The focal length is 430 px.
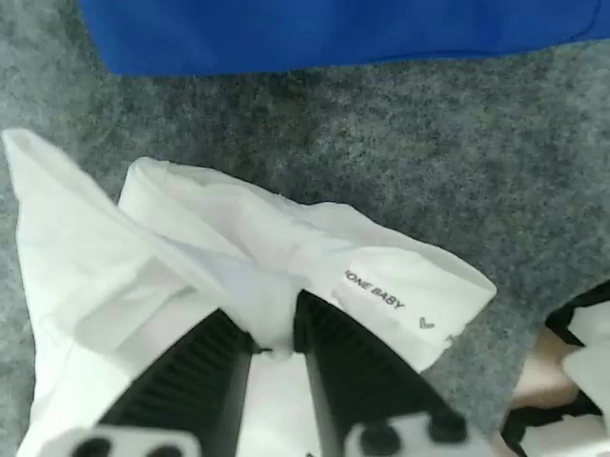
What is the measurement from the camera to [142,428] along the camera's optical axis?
79mm

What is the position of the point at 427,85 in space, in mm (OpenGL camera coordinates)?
(42, 50, -148)

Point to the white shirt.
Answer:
(190,247)

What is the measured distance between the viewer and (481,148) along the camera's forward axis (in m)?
0.15

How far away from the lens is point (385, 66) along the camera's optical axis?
0.15m

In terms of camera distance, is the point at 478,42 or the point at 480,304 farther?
the point at 480,304

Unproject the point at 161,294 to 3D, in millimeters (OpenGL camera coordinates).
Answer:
(-49, -22, -149)

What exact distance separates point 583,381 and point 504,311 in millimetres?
34

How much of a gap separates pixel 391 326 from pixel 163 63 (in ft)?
0.34

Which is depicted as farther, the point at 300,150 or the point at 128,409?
the point at 300,150

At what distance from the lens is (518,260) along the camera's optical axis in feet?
0.53

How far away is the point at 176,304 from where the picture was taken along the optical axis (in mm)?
150

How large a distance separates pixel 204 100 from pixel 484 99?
9.7 centimetres

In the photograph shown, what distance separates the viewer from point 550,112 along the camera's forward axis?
14.8cm

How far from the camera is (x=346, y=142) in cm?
15.4

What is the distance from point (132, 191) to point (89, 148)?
0.100 ft

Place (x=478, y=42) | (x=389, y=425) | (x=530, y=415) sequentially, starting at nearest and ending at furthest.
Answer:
(x=389, y=425) < (x=478, y=42) < (x=530, y=415)

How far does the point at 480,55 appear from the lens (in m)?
0.12
